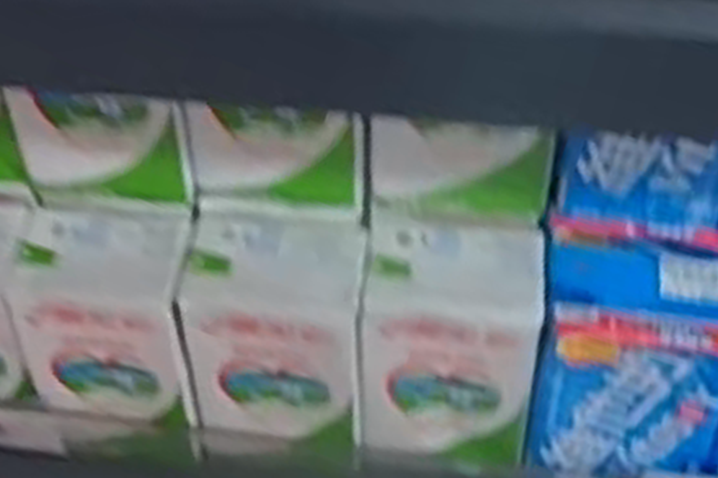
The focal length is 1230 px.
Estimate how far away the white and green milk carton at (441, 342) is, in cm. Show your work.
Endpoints: (454, 223), (454, 465)
Physical size ≈ 9.3 cm
Apparent size = 465 - 223 = 242 px
Depth = focal length × physical size / apparent size = 1230 × 9.3 / 242 = 47.3 cm
